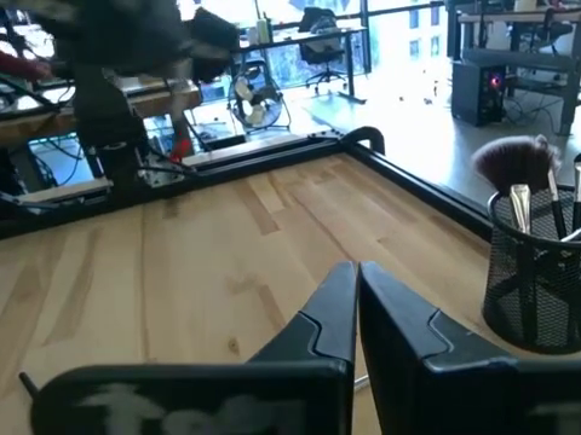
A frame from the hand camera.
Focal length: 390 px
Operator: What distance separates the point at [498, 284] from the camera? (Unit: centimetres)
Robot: 28.6 centimetres
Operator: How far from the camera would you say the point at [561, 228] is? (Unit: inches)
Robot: 10.4 inches
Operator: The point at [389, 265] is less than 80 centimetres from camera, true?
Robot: Yes
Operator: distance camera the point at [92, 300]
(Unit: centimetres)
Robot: 42.6 centimetres
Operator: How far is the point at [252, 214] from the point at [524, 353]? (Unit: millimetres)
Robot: 366 millimetres
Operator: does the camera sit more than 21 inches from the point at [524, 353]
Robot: No
